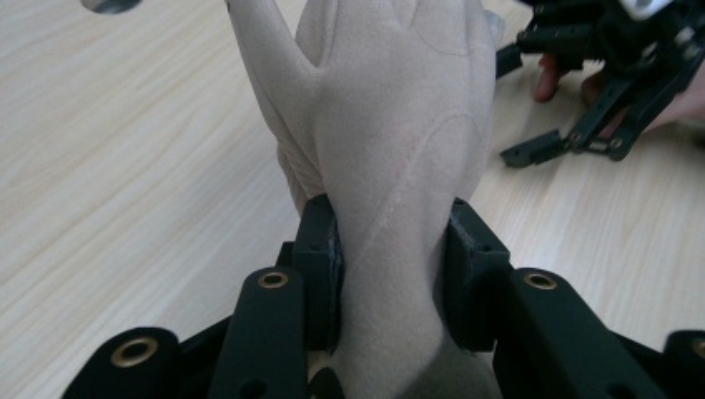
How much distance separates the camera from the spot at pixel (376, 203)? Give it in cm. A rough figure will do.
9
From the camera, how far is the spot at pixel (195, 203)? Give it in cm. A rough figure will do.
23
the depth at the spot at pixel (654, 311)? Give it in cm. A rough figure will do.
24
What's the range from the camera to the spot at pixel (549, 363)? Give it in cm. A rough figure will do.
5
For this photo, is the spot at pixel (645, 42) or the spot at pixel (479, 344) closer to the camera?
spot at pixel (479, 344)
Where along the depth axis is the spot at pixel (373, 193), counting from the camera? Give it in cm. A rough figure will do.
9
